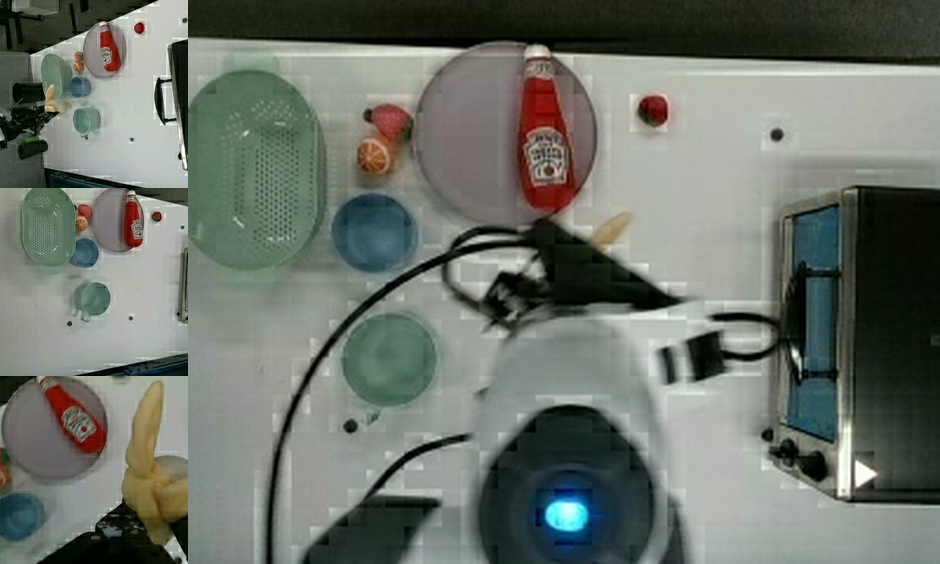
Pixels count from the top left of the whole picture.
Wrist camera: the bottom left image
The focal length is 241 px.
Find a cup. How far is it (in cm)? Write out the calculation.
Position in the image: (17, 515)
Opposite edges: (7, 495), (28, 536)
Span in pixels = sqrt((28 - 7)**2 + (536 - 495)**2) = 46 px
Physical span ~ 10.1 cm
Distance = focal length * physical span / span in pixels = 241 * 10.1 / 46 = 52.9 cm
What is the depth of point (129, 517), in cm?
13.6
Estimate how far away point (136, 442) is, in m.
0.157
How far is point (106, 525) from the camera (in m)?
0.130
